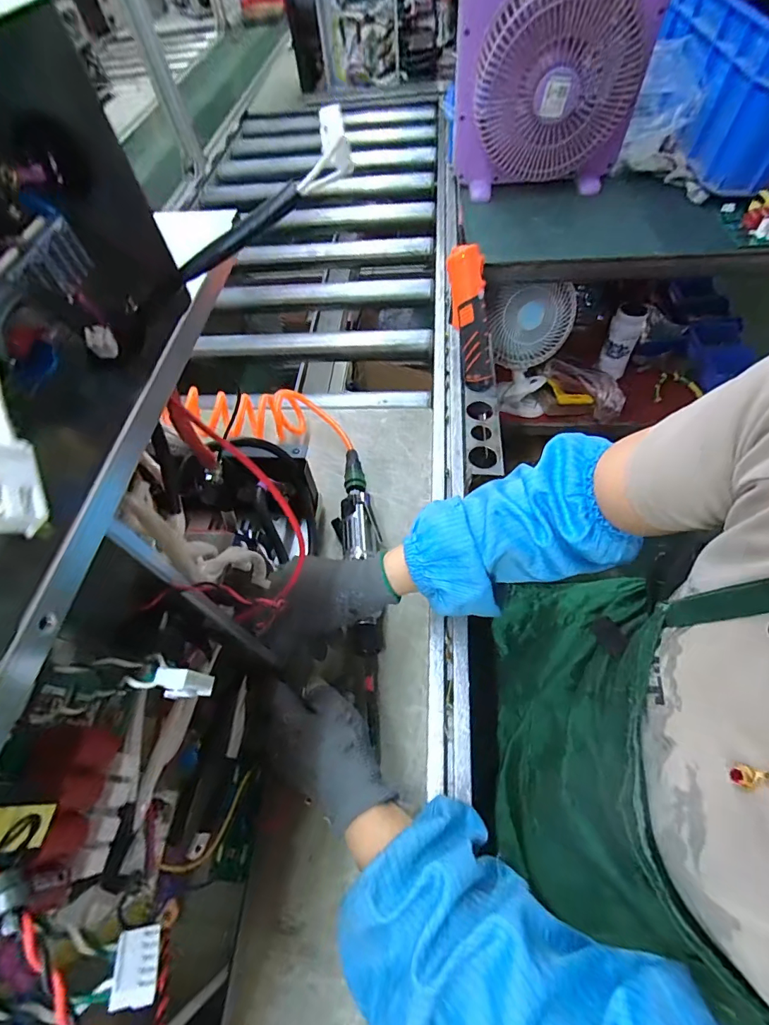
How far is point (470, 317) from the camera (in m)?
0.615
